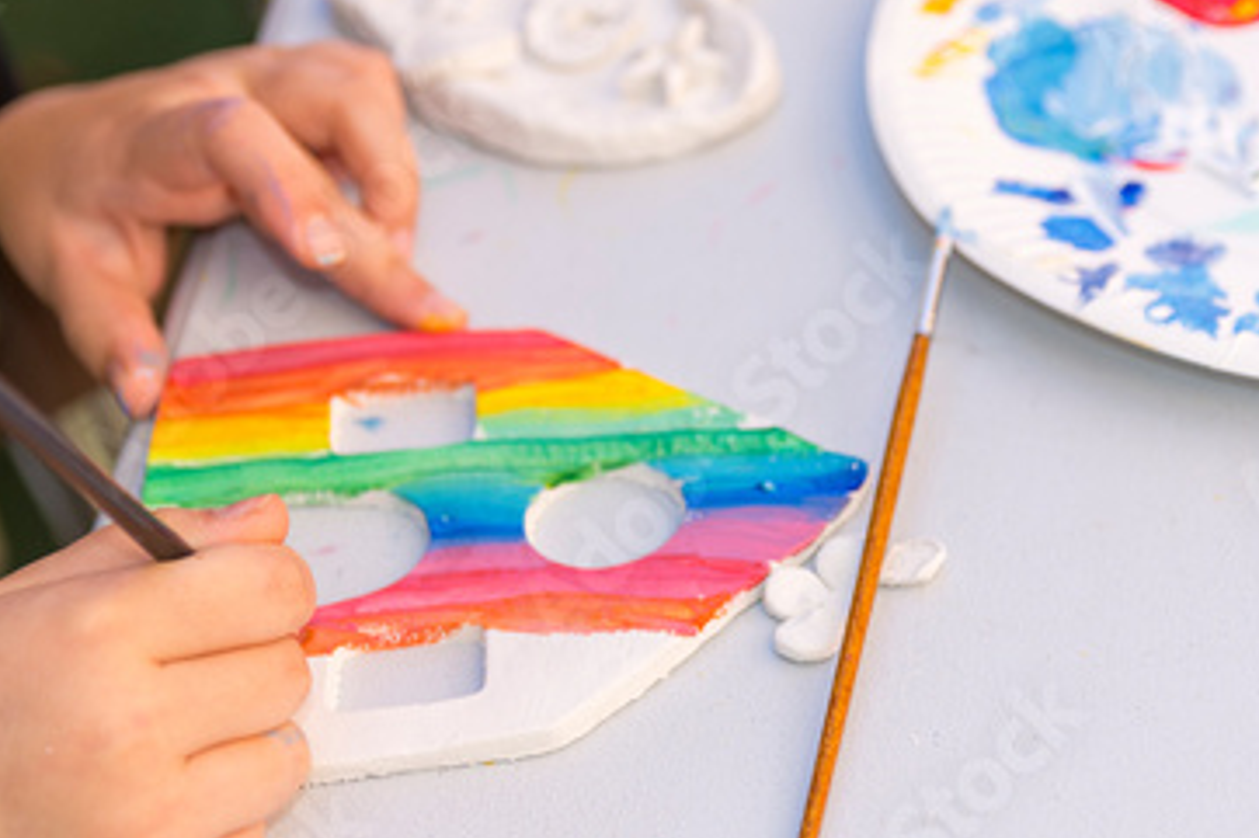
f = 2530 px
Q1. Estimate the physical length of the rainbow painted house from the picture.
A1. 144 mm, roughly.

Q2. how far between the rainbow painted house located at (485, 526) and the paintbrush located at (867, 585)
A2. About 86 mm.

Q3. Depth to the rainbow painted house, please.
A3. 545 mm or so.

